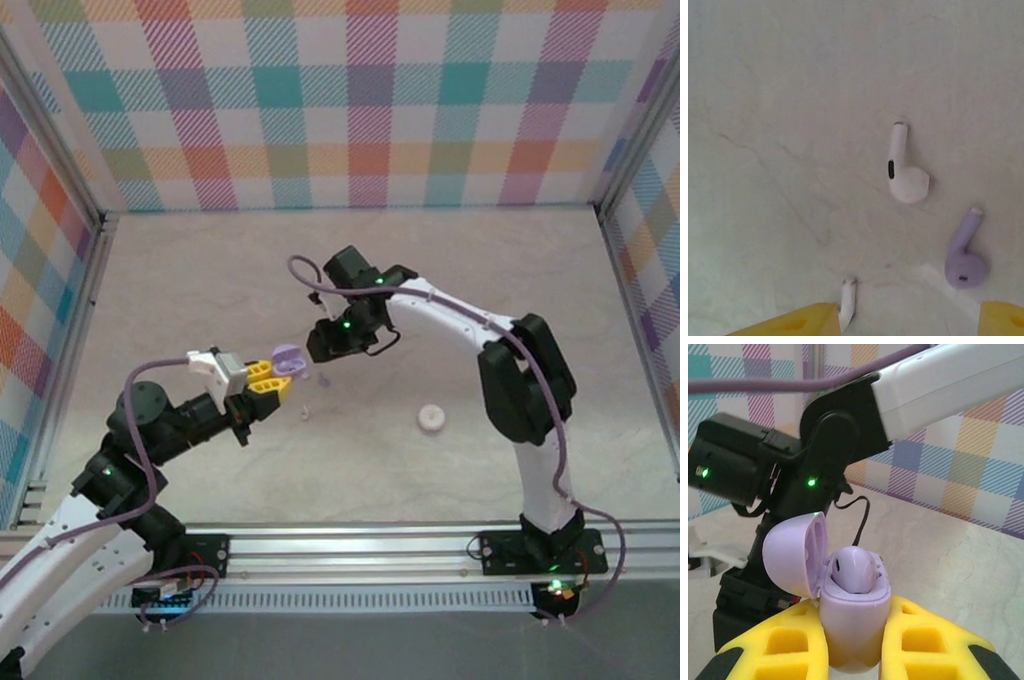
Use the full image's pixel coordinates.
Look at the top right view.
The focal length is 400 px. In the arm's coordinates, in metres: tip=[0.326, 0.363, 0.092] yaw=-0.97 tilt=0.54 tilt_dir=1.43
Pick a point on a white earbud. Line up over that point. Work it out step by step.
White earbud: pixel (906, 176)
Going straight down, the gripper lands at: (983, 240)
Gap right in the image ≈ -0.029 m
Gap up in the image ≈ 0.026 m
Image right, in the arm's axes = (cos(yaw), sin(yaw)) = (cos(-0.97), sin(-0.97)) = (0.565, -0.825)
Image up, in the arm's axes = (-sin(yaw), cos(yaw)) = (0.825, 0.565)
Move = gap right × image right + gap up × image up = -0.029 × (0.565, -0.825) + 0.026 × (0.825, 0.565) = (0.005, 0.039) m
Goal = tip + move = (0.326, 0.363) + (0.005, 0.039) = (0.331, 0.402) m
Length of the move = √(0.005² + 0.039²) = 0.039 m
Lined up before the move (within 0.02 m)? 0.039 ≥ 0.02, so no
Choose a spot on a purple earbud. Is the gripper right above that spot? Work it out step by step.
Purple earbud: pixel (964, 259)
Going straight down, the gripper lands at: (983, 240)
Gap right in the image ≈ -0.006 m
Gap up in the image ≈ -0.007 m
Image right, in the arm's axes = (cos(yaw), sin(yaw)) = (cos(-0.97), sin(-0.97)) = (0.565, -0.825)
Image up, in the arm's axes = (-sin(yaw), cos(yaw)) = (0.825, 0.565)
Move = gap right × image right + gap up × image up = -0.006 × (0.565, -0.825) + (-0.007) × (0.825, 0.565) = (-0.009, 0.001) m
Goal = tip + move = (0.326, 0.363) + (-0.009, 0.001) = (0.317, 0.364) m
Length of the move = √((-0.009)² + 0.001²) = 0.009 m
Lined up (within 0.02 m)? 0.009 < 0.02, so yes
